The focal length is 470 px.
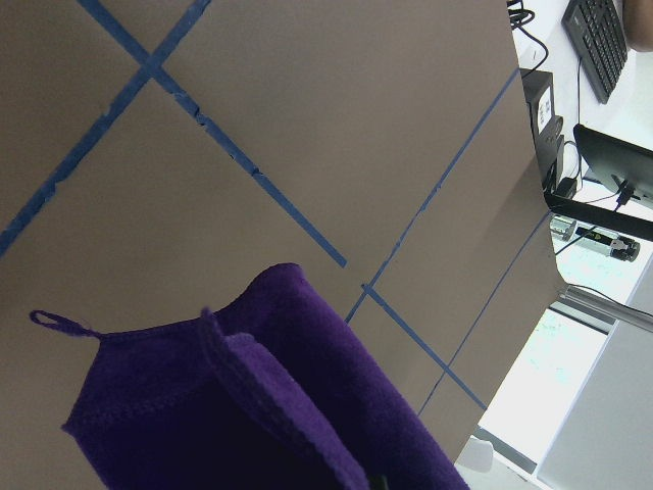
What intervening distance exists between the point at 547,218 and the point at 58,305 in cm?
99.7

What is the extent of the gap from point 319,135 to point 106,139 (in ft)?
0.681

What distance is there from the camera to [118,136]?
336 millimetres

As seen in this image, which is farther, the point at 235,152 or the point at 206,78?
the point at 235,152

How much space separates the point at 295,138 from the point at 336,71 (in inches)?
2.99

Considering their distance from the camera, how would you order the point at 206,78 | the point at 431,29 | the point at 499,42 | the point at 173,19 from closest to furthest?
the point at 173,19
the point at 206,78
the point at 431,29
the point at 499,42

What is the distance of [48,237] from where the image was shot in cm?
32.7

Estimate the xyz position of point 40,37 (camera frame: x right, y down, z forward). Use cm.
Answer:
(-17.1, -12.6, 28.2)

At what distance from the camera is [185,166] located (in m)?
0.381

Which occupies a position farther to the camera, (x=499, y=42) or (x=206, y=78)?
(x=499, y=42)

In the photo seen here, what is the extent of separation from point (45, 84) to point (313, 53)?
226 millimetres

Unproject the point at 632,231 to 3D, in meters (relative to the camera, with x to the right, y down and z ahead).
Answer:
(0.648, -0.035, 1.006)

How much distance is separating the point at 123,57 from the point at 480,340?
92.5 cm

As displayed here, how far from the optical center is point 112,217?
13.97 inches

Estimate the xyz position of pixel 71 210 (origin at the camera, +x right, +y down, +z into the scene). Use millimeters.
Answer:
(-178, -26, 332)

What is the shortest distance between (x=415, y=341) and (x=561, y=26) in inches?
28.82

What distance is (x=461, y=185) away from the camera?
2.362ft

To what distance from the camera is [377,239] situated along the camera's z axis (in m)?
0.613

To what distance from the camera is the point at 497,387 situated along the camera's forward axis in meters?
1.282

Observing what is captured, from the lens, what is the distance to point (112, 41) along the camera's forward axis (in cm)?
31.1

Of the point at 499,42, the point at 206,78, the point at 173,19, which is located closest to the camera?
the point at 173,19

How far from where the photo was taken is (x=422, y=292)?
761 millimetres
